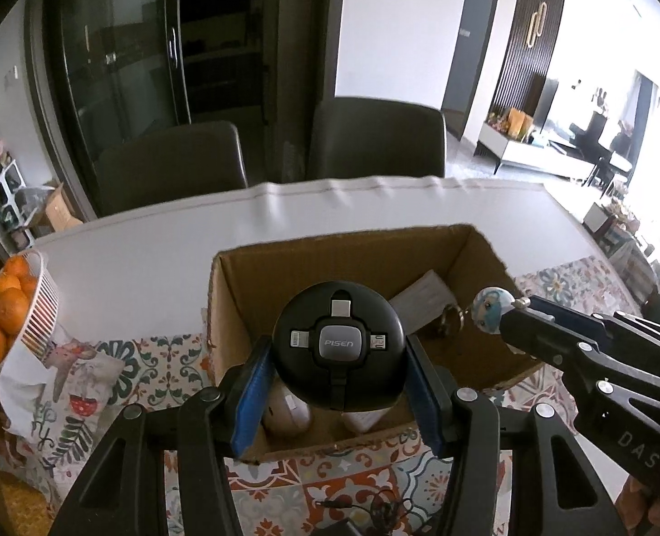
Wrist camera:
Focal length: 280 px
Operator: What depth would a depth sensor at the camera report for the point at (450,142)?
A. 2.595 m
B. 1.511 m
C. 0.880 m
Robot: A
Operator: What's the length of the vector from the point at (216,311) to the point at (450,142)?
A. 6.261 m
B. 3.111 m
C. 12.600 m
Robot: B
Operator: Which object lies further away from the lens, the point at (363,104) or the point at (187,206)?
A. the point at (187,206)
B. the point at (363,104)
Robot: B
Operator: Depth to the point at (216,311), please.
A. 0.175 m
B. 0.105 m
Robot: A
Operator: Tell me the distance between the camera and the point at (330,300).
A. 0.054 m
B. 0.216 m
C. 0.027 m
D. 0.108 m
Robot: D
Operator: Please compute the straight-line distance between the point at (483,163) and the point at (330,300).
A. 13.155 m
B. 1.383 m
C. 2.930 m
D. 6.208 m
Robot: C
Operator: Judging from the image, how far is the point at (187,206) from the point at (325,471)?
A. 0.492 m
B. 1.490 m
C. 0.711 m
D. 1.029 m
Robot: A
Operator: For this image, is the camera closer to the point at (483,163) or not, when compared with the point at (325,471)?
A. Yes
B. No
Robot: B
